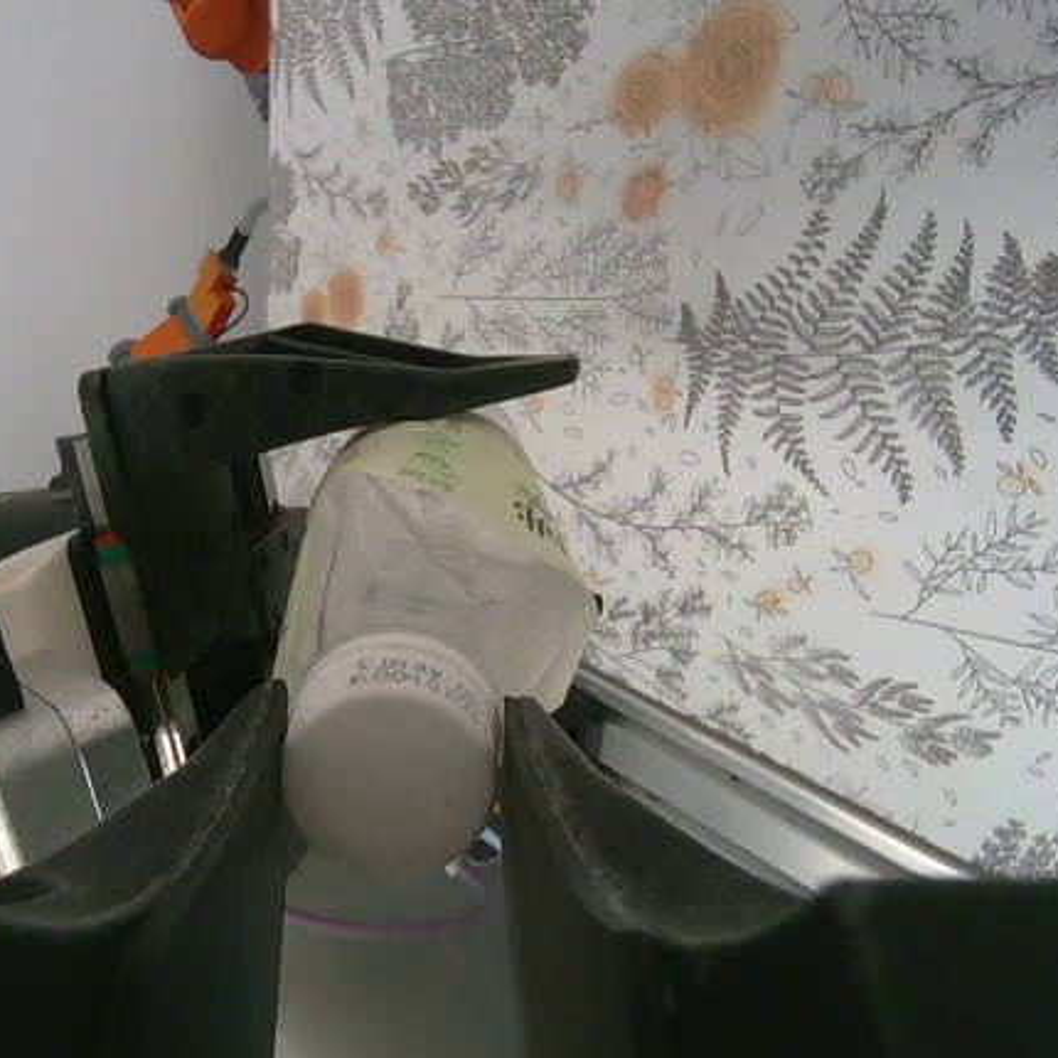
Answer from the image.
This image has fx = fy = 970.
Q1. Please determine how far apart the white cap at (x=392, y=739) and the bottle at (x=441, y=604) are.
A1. The distance is about 3.9 centimeters.

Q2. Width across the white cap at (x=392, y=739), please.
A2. Just about 2.8 centimeters.

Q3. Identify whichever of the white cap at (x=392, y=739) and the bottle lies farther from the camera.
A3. The bottle is the farther one.

